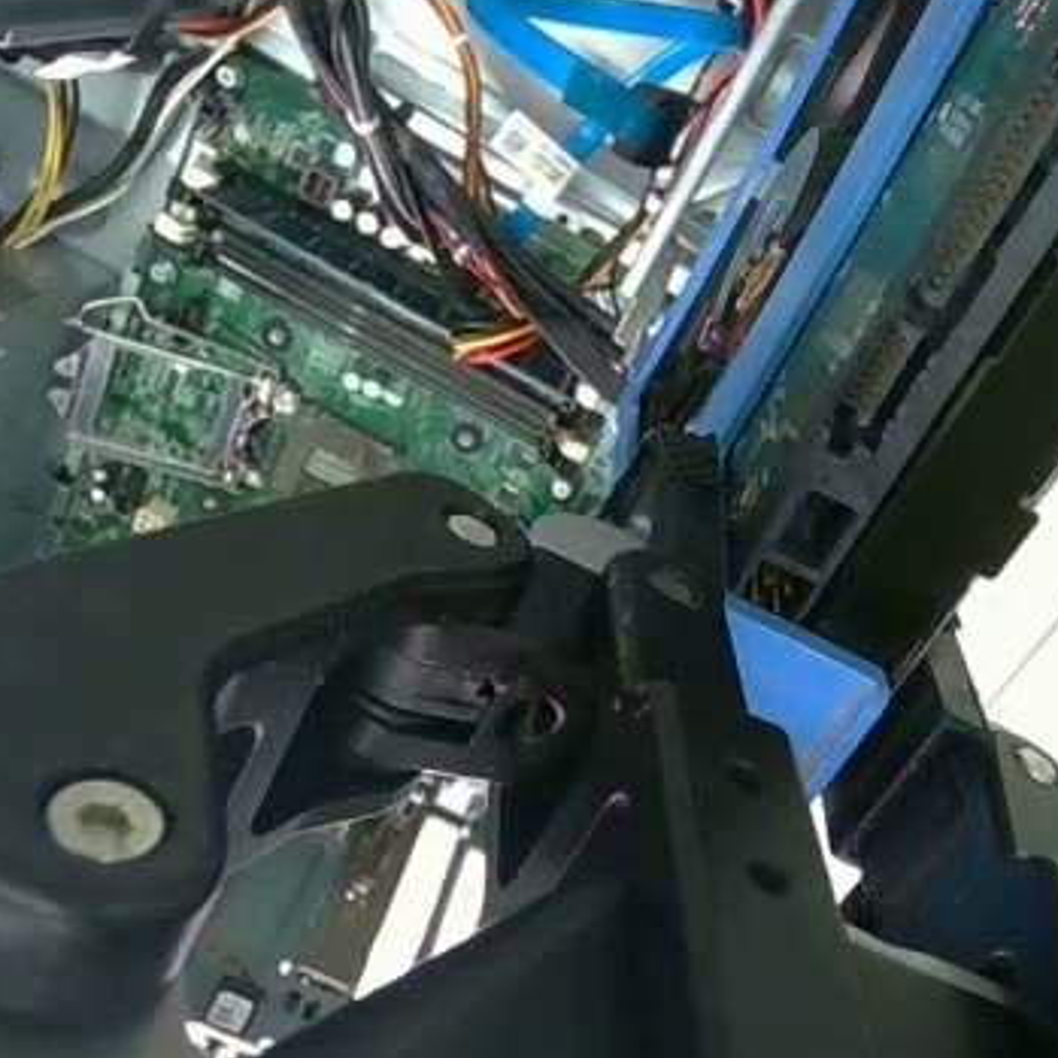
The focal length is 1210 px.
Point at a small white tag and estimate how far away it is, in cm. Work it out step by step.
Position in the image: (547, 168)
Endpoints: (500, 128), (562, 190)
Apparent size = √((562 - 500)² + (190 - 128)²) = 88 px
Real size ≈ 2.5 cm
Depth = focal length × real size / apparent size = 1210 × 2.5 / 88 = 34.4 cm
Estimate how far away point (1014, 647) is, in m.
0.491
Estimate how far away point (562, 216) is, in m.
0.367
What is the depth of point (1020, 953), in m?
0.097
